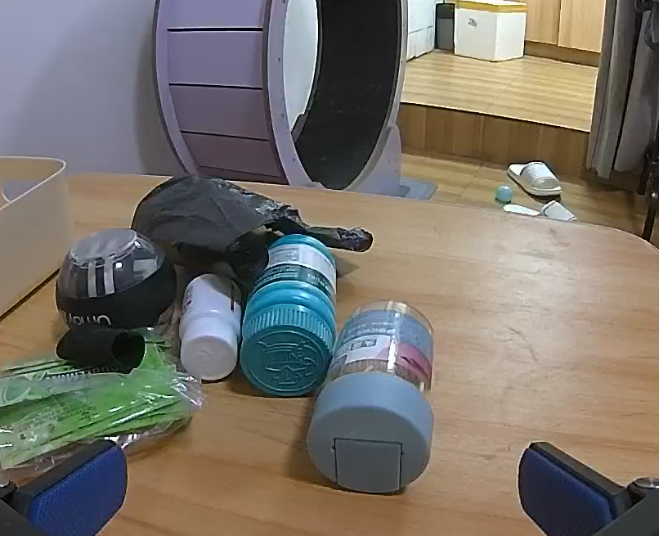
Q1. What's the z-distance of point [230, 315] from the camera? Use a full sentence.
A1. The camera is separated from point [230, 315] by 31.1 cm.

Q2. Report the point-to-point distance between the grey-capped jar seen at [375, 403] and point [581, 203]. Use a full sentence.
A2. In the real scene, the grey-capped jar seen at [375, 403] and point [581, 203] are separated by 175.0 cm, point to point.

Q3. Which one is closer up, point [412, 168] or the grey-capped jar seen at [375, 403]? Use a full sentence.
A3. Between the grey-capped jar seen at [375, 403] and point [412, 168], the nearer to the camera turns out to be the grey-capped jar seen at [375, 403].

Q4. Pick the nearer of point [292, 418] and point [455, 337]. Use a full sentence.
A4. Between point [292, 418] and point [455, 337], the one more in the foreground is point [292, 418].

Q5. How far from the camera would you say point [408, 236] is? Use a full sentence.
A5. As far as I can tell, point [408, 236] is 44.7 cm from the camera.

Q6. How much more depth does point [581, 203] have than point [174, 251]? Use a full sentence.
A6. Along the optical axis, point [581, 203] is offset behind point [174, 251] by 141.4 cm.

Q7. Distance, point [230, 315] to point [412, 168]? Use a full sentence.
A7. Measured point to point, point [230, 315] and point [412, 168] are 180.6 cm apart.

